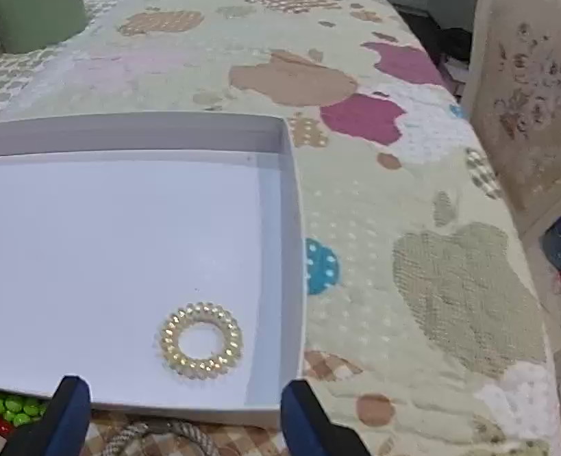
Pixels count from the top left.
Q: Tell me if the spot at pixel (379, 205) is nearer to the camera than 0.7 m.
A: yes
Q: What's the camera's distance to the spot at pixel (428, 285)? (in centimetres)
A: 25.6 cm
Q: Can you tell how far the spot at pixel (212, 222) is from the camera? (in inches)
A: 10.5 in
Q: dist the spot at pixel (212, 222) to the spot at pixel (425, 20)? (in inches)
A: 132.7 in
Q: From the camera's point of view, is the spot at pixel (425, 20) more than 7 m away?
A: no
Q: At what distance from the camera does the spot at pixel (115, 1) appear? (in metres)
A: 0.574 m
